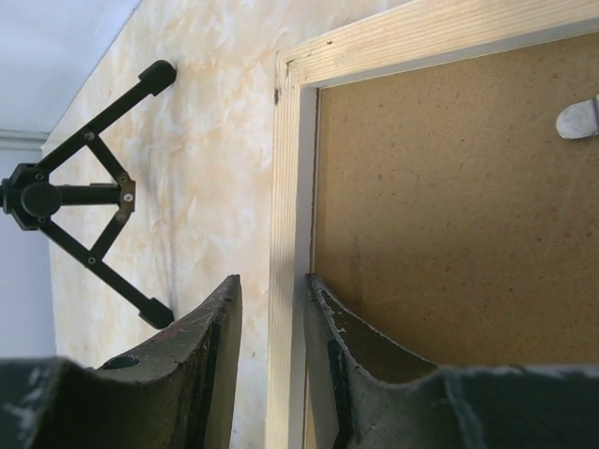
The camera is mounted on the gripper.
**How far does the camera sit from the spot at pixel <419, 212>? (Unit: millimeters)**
About 119 millimeters.

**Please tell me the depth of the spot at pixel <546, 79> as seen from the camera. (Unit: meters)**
0.093 meters, roughly.

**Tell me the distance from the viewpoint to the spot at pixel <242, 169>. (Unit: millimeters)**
The camera is 204 millimeters from the spot at pixel <242, 169>.

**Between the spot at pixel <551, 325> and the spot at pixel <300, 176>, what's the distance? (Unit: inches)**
About 3.4 inches apart.

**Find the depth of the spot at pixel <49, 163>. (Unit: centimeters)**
The camera is 24.4 centimeters from the spot at pixel <49, 163>.

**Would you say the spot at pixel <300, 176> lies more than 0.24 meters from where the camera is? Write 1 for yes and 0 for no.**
0

